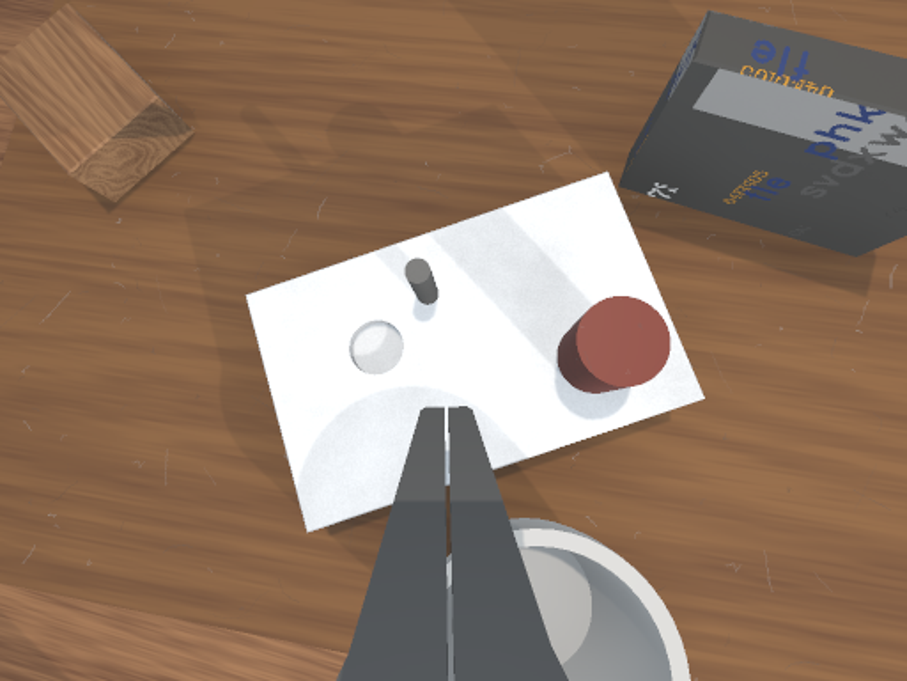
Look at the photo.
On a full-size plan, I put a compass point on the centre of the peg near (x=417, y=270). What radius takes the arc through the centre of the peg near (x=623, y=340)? About 6.2cm.
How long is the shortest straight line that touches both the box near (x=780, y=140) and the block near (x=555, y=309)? About 1.5cm.
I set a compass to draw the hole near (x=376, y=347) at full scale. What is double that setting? About 2.0cm.
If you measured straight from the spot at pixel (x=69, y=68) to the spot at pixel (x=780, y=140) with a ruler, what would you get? About 27.6cm.
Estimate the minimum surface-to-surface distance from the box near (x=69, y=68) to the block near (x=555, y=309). About 9.5cm.
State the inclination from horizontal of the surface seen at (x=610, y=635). About 79°.
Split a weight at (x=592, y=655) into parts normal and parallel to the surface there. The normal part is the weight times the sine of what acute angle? About 12°.
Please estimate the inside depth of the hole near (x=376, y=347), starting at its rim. About 0.5cm.
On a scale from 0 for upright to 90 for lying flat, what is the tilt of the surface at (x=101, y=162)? About 0°.
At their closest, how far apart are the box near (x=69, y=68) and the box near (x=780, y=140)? About 19.6cm.
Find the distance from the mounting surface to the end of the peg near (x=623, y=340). About 3.5cm.
